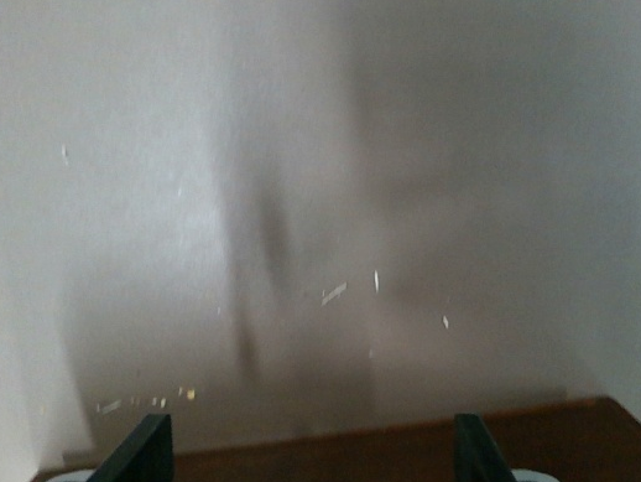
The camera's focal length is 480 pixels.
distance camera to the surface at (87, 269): 9.9 in
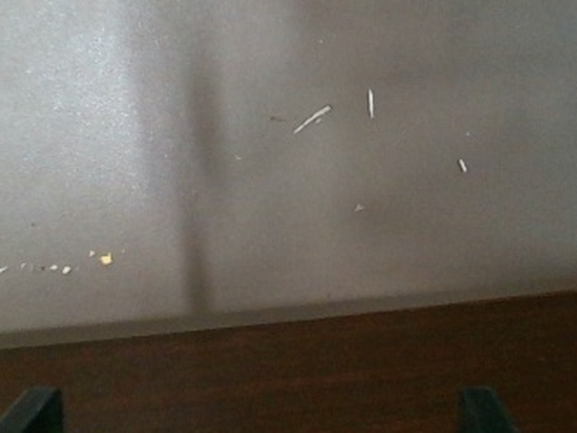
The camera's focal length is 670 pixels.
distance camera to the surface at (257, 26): 9.7 in
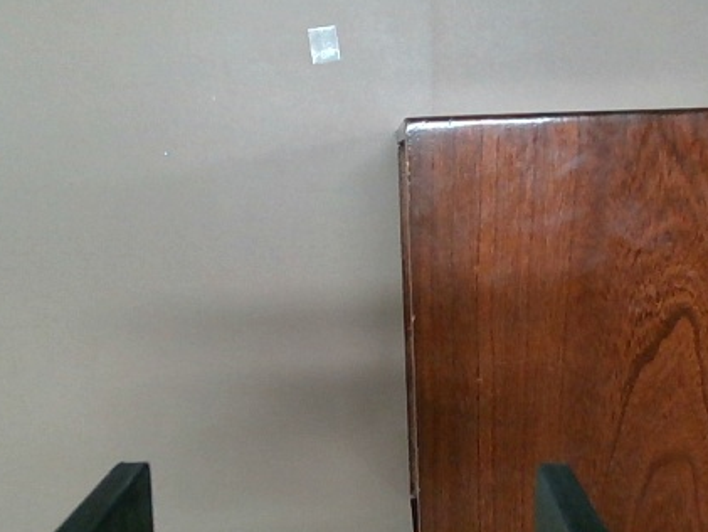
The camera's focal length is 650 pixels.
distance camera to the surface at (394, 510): 24.3 in
